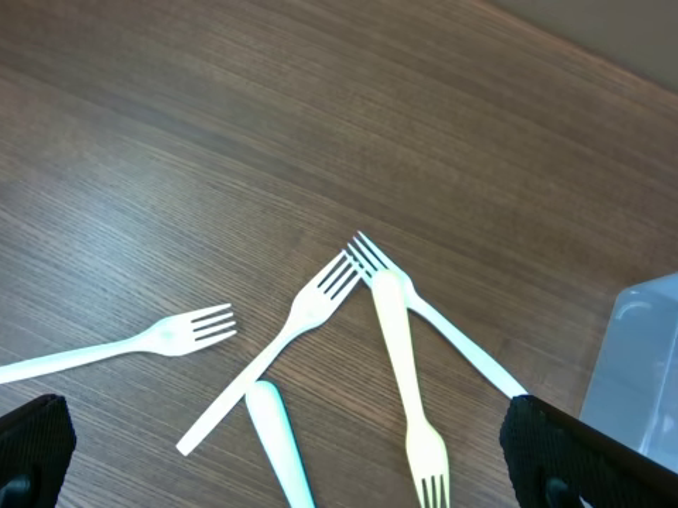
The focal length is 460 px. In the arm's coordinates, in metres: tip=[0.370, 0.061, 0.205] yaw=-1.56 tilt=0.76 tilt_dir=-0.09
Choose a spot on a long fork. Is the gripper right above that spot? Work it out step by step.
Long fork: at (324, 294)
Going straight down, the gripper lands at: (258, 401)
Gap right in the picture ≈ 0.045 m
Gap up in the picture ≈ 0.073 m
Picture right, in the arm's axes = (cos(yaw), sin(yaw)) = (cos(-1.56), sin(-1.56)) = (0.011, -1.000)
Picture up, in the arm's axes = (-sin(yaw), cos(yaw)) = (1.000, 0.011)
Move = gap right × picture right + gap up × picture up = 0.045 × (0.011, -1.000) + 0.073 × (1.000, 0.011) = (0.073, -0.044) m
Target = tip + move = (0.370, 0.061) + (0.073, -0.044) = (0.443, 0.017) m
Length of the move = √(0.073² + (-0.044)²) = 0.085 m
Lined up (within 0.02 m)? 0.085 ≥ 0.02, so no
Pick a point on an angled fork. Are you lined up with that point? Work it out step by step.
Angled fork: at (180, 336)
Going straight down, the gripper lands at: (258, 401)
Gap right in the picture ≈ -0.054 m
Gap up in the picture ≈ 0.041 m
Picture right, in the arm's axes = (cos(yaw), sin(yaw)) = (cos(-1.56), sin(-1.56)) = (0.011, -1.000)
Picture up, in the arm's axes = (-sin(yaw), cos(yaw)) = (1.000, 0.011)
Move = gap right × picture right + gap up × picture up = -0.054 × (0.011, -1.000) + 0.041 × (1.000, 0.011) = (0.040, 0.054) m
Target = tip + move = (0.370, 0.061) + (0.040, 0.054) = (0.410, 0.115) m
Length of the move = √(0.040² + 0.054²) = 0.067 m
Lined up (within 0.02 m)? 0.067 ≥ 0.02, so no
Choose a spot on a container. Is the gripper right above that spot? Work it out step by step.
Container: at (663, 402)
Going straight down, the gripper lands at: (258, 401)
Gap right in the picture ≈ 0.231 m
Gap up in the picture ≈ 0.001 m
Picture right, in the arm's axes = (cos(yaw), sin(yaw)) = (cos(-1.56), sin(-1.56)) = (0.011, -1.000)
Picture up, in the arm's axes = (-sin(yaw), cos(yaw)) = (1.000, 0.011)
Move = gap right × picture right + gap up × picture up = 0.231 × (0.011, -1.000) + 0.001 × (1.000, 0.011) = (0.004, -0.231) m
Target = tip + move = (0.370, 0.061) + (0.004, -0.231) = (0.374, -0.170) m
Length of the move = √(0.004² + (-0.231)²) = 0.231 m
Lined up (within 0.02 m)? 0.231 ≥ 0.02, so no
